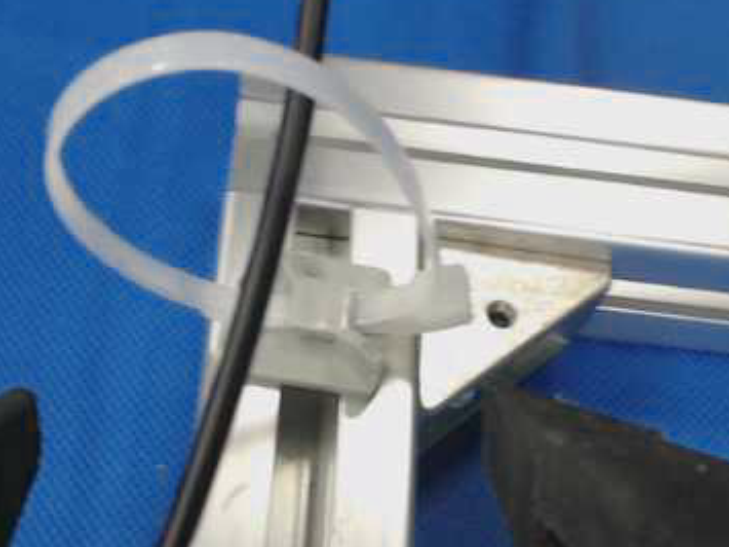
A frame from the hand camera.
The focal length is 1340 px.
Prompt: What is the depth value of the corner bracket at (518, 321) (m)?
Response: 0.191 metres

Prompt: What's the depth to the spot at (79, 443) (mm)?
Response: 197 millimetres

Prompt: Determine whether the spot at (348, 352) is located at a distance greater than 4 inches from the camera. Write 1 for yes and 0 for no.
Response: 1

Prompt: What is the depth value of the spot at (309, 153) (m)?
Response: 0.195 metres

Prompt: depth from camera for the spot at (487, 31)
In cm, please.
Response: 25.1 centimetres

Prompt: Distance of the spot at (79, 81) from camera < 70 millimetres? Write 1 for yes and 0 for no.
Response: 0

